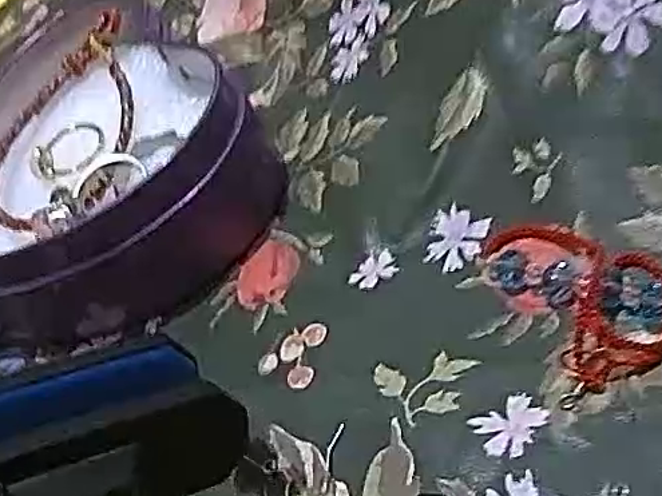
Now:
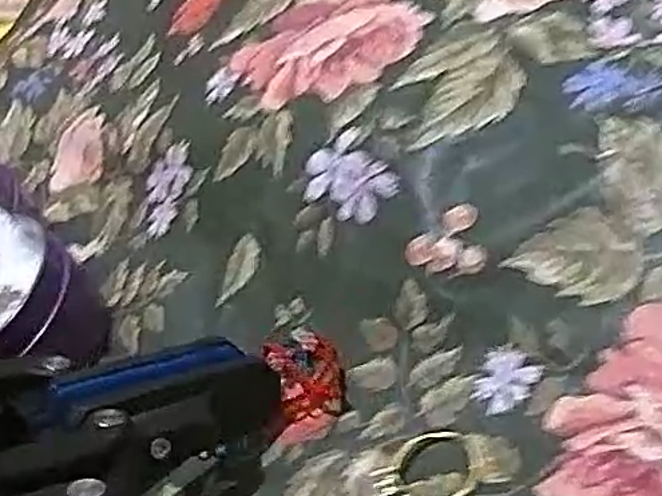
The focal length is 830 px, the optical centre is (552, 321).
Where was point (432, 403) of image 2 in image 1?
out of view
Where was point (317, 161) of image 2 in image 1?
out of view
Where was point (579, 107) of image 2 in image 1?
out of view
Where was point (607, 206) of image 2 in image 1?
out of view
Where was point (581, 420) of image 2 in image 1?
out of view
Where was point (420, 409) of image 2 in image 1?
out of view
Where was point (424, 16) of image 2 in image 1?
out of view
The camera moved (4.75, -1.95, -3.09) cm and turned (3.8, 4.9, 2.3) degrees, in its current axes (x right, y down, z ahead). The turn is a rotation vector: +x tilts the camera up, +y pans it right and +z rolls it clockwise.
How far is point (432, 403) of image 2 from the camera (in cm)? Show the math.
Match in image 1: out of view, so can't triangulate
Estimated depth ≈ 18.7 cm
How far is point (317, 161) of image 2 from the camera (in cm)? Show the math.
Match in image 1: out of view, so can't triangulate
Estimated depth ≈ 21.0 cm
